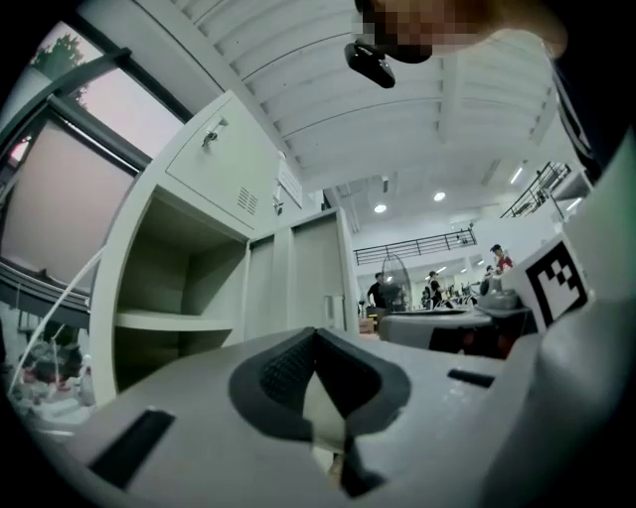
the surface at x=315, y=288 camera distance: 24.4 centimetres
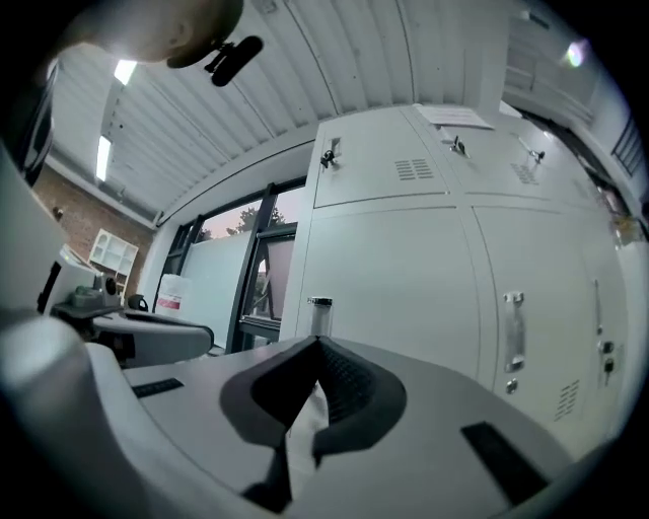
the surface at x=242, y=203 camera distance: 185.5 centimetres
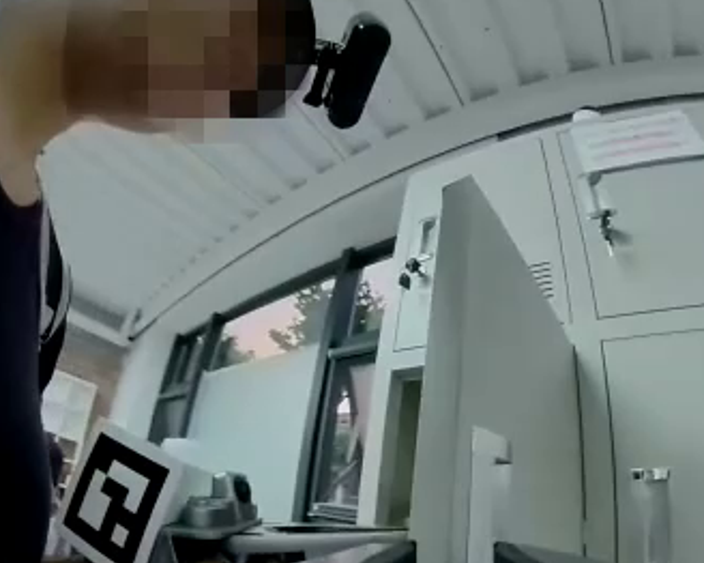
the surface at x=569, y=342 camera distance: 28.7 centimetres
